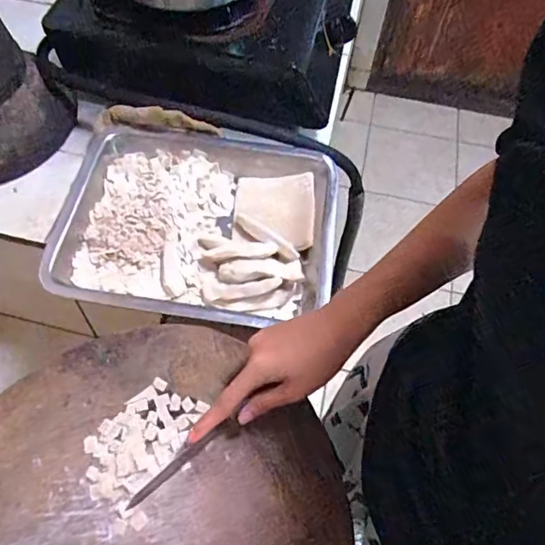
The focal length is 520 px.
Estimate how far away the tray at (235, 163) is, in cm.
60.9
